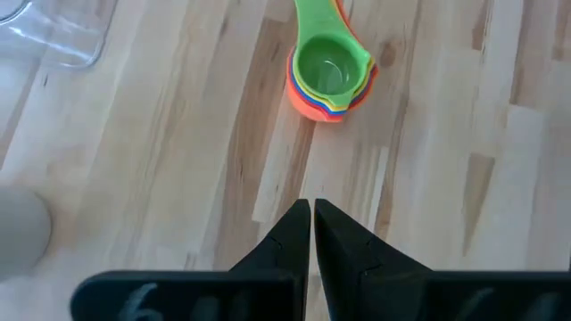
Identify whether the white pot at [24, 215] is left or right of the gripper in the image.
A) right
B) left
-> B)
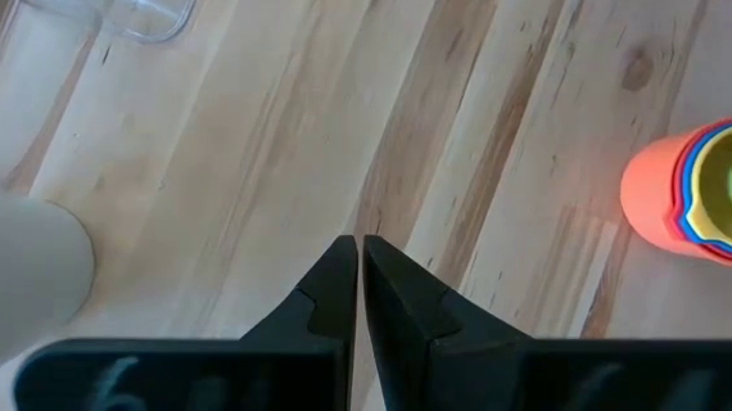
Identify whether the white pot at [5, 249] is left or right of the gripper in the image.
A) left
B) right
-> A)
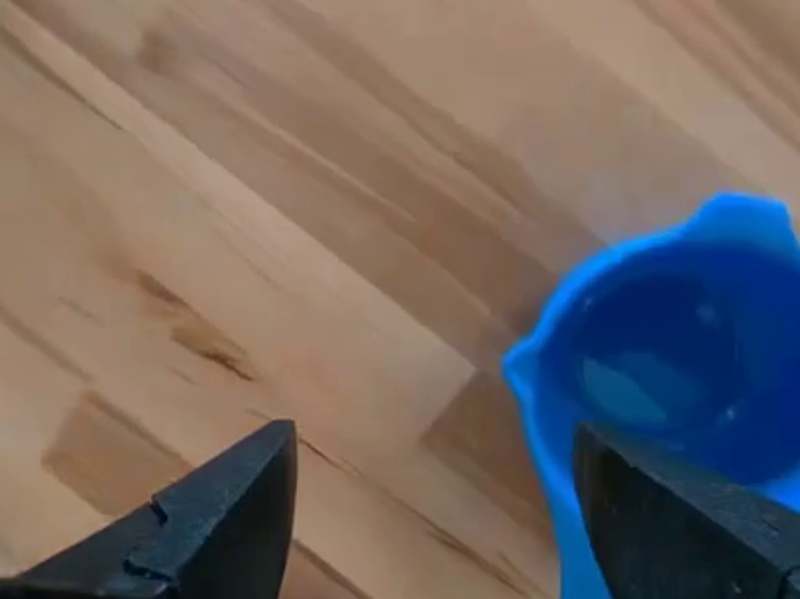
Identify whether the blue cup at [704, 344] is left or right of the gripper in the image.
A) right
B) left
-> A)
